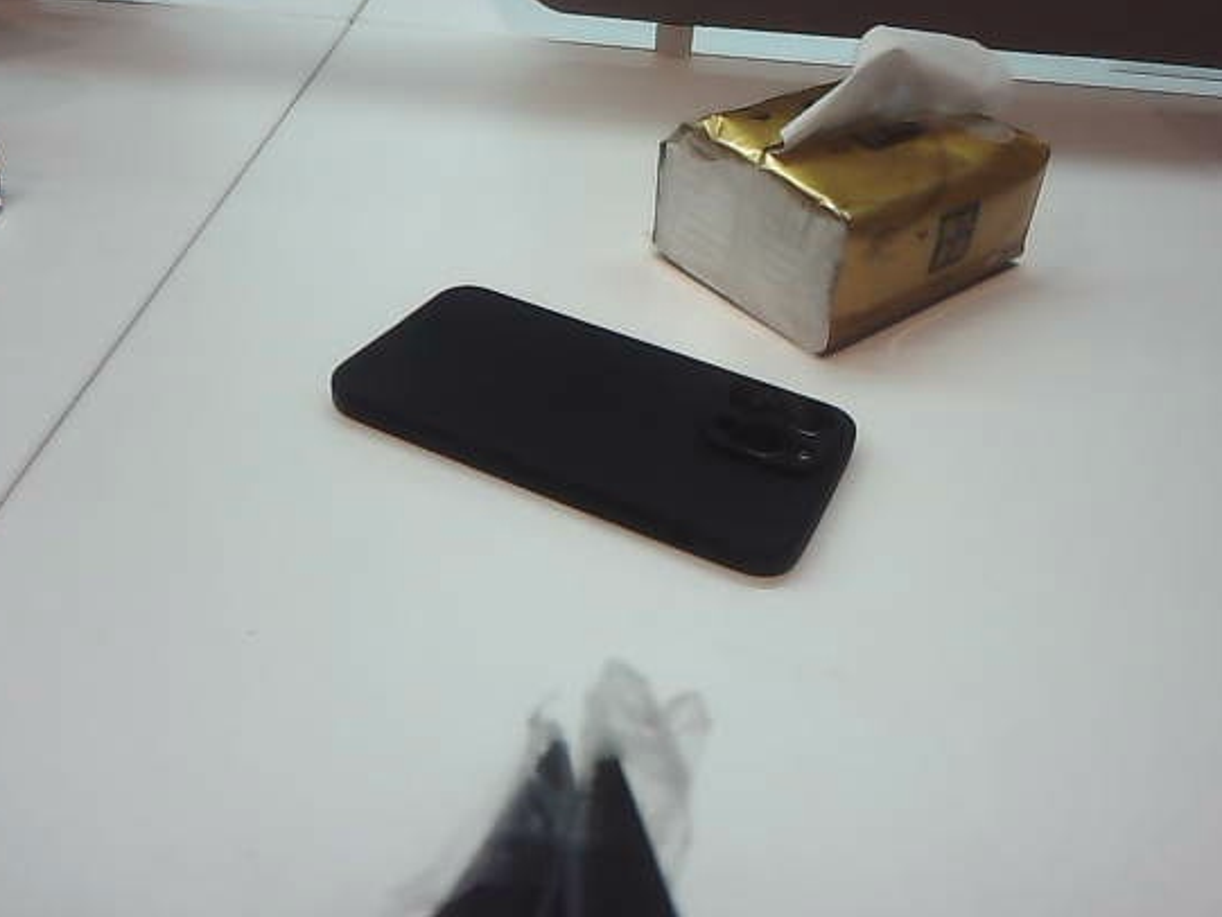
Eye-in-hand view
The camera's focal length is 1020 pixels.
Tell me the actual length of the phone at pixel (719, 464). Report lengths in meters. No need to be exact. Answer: 0.16 m
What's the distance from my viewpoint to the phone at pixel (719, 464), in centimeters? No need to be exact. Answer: 31 cm
